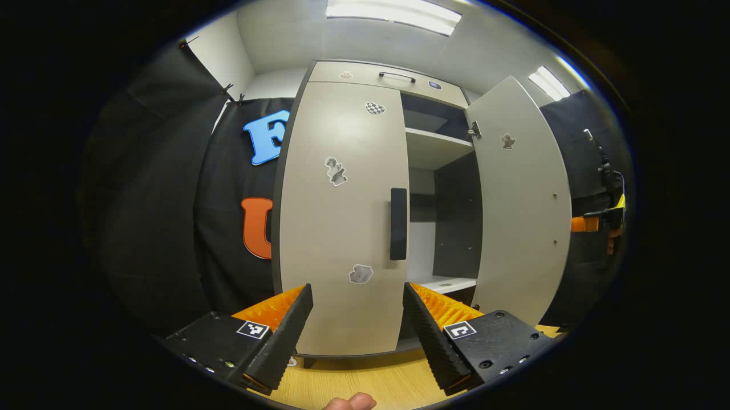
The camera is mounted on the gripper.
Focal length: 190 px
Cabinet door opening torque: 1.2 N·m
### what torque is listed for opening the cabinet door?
1.2 N·m

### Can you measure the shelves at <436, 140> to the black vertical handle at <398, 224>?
0.266 meters.

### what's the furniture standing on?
It's on a light wood-look surface.

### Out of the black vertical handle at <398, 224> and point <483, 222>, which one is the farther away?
Point <483, 222>.

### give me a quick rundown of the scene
A pale cabinet stands in front of the gripper, with its left door shut and its right door swung open to show shelves inside. Dark fabric hangs around it, with a blue and a red letter shape on the left. A fingertip or two pokes in at the bottom edge.

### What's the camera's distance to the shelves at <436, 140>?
0.392 meters.

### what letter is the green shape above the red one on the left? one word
E, but it's blue

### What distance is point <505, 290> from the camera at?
0.277 meters.

